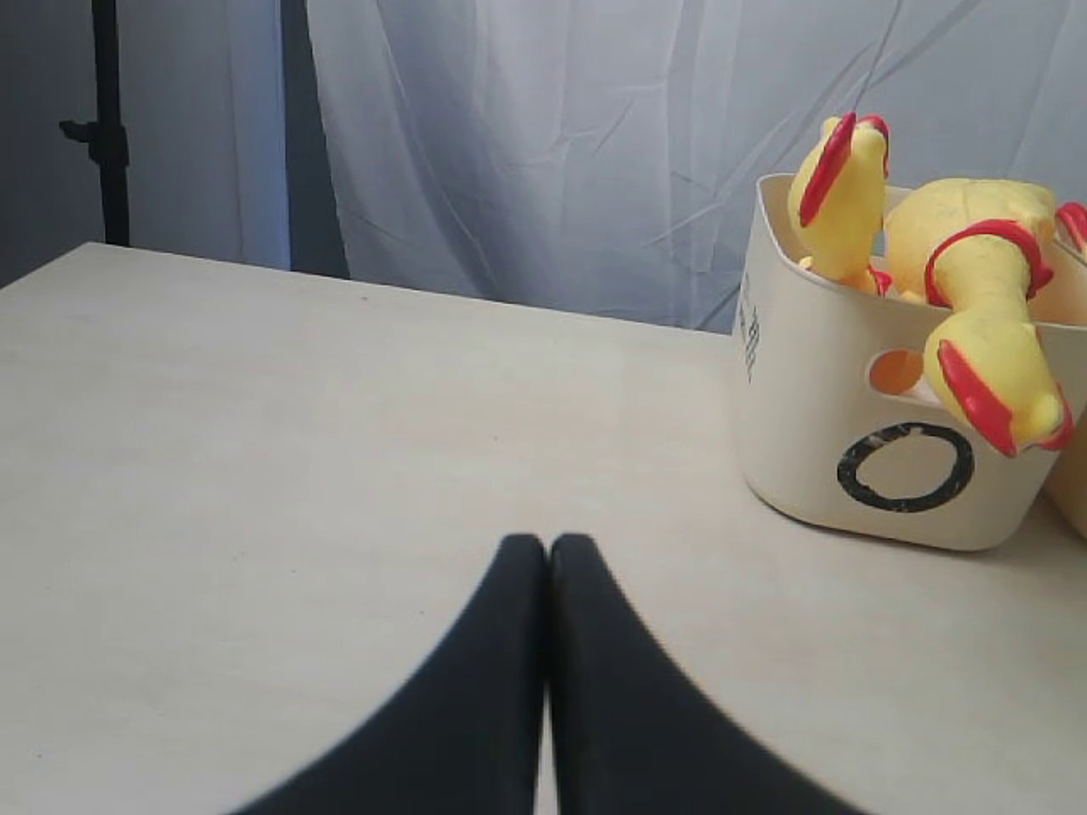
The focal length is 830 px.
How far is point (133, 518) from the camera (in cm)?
41.5
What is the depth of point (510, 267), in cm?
88.4
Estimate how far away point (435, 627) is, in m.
0.373
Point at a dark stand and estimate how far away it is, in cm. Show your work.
Pixel: (111, 121)
Edge pixels: (60, 127), (121, 122)
Size in pixels = sqrt((121 - 60)^2 + (127 - 122)^2) = 61 px
Real size: about 5.6 cm
Distance = focal length * real size / size in pixels = 830 * 5.6 / 61 = 76.2 cm
